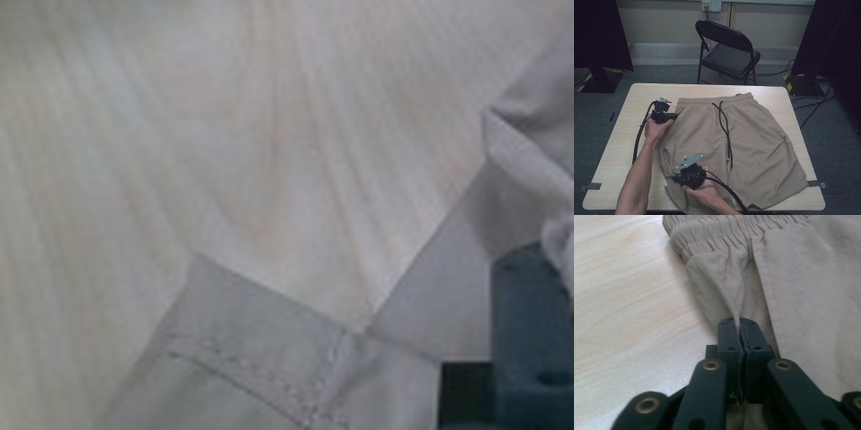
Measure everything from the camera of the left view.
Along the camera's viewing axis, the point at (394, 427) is 10 centimetres out.
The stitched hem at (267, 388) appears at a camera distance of 11 centimetres.
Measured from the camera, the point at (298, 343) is 11 centimetres away.
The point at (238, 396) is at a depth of 11 centimetres.
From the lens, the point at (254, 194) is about 15 centimetres away.
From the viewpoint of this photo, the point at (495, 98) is 14 centimetres away.
